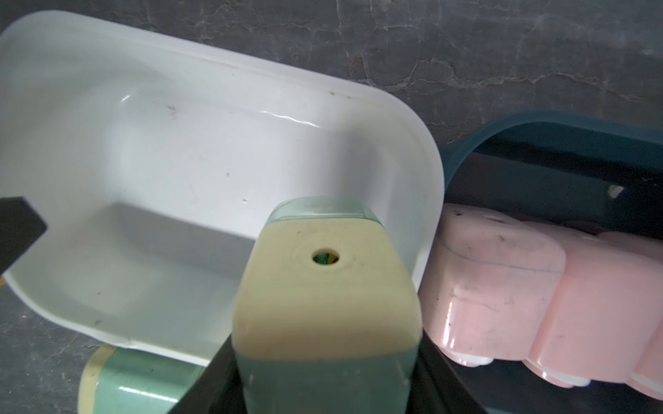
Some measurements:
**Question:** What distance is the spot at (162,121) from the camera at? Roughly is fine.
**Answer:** 18cm

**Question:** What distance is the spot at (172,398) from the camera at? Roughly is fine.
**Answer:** 13cm

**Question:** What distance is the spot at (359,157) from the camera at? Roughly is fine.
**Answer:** 18cm

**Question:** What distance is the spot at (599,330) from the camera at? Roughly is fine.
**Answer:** 12cm

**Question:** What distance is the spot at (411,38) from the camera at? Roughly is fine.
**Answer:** 17cm

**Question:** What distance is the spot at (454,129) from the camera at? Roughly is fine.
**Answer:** 18cm

